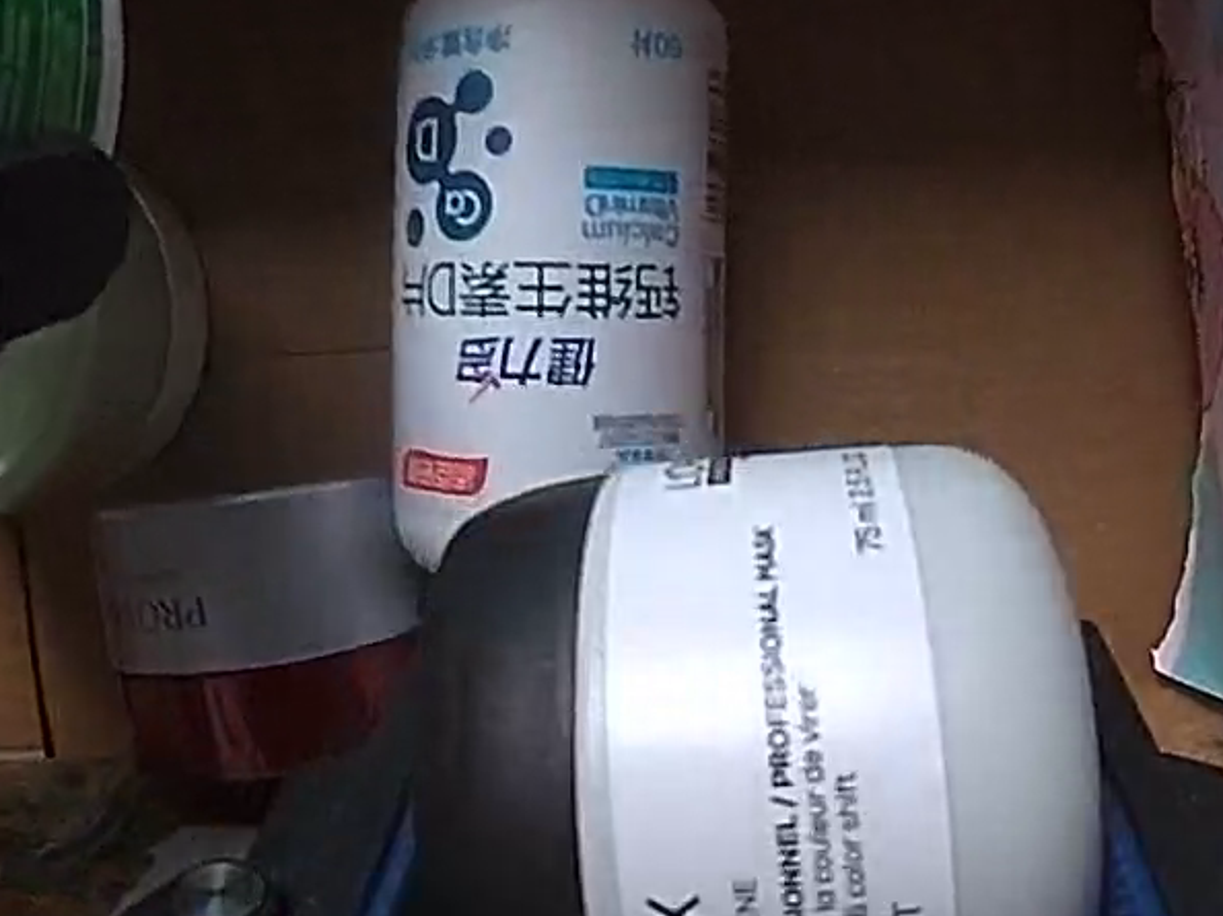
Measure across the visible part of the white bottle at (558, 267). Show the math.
Real size ≈ 4.5 cm
Opposite edges: (395, 266), (724, 269)
Size in the image = √((724 - 395)² + (269 - 266)²) = 329 px
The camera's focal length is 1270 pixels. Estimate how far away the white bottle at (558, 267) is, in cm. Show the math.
Distance from the camera = focal length · real size / size in the image = 1270 · 4.5 / 329 = 17.4 cm
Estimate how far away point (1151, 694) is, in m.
0.18
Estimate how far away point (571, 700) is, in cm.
8.3
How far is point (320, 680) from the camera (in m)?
0.17
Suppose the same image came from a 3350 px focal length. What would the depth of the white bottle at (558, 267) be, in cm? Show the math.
Distance from the camera = focal length · real size / size in the image = 3350 · 4.5 / 329 = 45.8 cm
